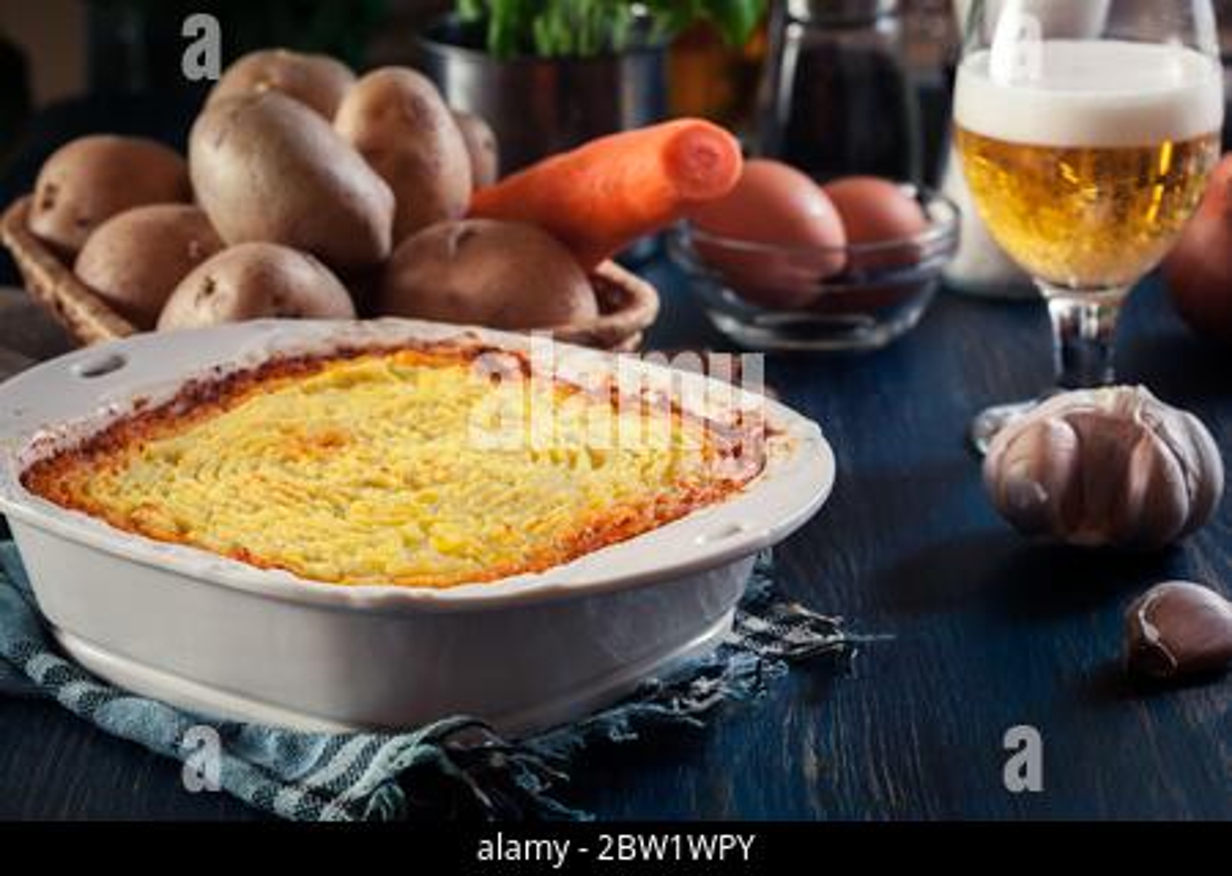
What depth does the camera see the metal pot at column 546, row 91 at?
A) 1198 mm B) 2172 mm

A)

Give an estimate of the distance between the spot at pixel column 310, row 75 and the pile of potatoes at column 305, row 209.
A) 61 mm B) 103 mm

B)

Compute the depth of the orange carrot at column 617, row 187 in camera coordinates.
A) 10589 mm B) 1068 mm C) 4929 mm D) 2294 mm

B)

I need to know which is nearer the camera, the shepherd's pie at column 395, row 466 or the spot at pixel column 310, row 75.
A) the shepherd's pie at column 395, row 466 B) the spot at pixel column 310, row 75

A)

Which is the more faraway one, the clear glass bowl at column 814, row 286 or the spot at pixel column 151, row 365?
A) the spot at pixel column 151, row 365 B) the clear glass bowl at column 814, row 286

B)

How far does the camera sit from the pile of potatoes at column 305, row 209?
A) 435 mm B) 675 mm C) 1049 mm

C)

